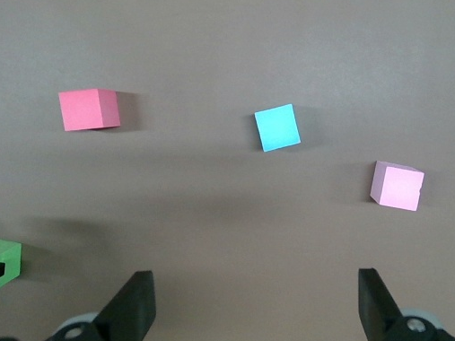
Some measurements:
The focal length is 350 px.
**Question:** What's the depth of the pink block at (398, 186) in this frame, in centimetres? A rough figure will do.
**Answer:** Estimated at 53 centimetres.

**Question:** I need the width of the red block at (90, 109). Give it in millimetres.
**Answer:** The red block at (90, 109): about 60 millimetres.

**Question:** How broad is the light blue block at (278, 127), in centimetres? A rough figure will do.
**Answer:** The light blue block at (278, 127): about 6 centimetres.

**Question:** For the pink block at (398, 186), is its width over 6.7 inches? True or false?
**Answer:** false

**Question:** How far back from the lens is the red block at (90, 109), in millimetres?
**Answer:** Roughly 513 millimetres from the viewpoint.

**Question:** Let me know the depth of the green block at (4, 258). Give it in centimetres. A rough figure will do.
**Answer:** About 57 centimetres from the camera.

